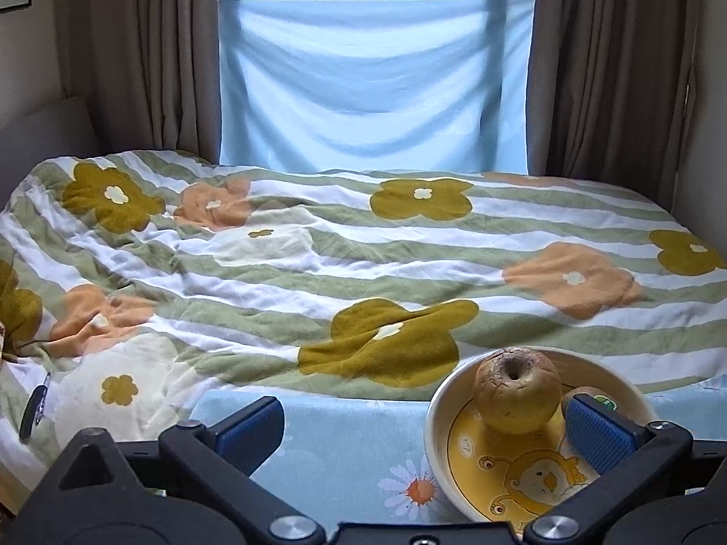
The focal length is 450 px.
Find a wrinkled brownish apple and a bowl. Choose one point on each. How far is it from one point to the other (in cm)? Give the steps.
Wrinkled brownish apple: pixel (515, 392), depth ≈ 32.9 cm
Bowl: pixel (496, 476), depth ≈ 33.1 cm
Difference in the image plane ≈ 7.0 cm
Depth difference = 33.1 − 32.9 = 0.2 cm
Straight-line distance = √(difference in the image plane² + depth difference²) = √(7.0² + 0.2²) = 7.0 cm
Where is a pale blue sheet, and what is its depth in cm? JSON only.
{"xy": [370, 83], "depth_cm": 142.5}
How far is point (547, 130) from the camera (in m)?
1.421
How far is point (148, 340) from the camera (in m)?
0.700
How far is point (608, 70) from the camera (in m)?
1.252
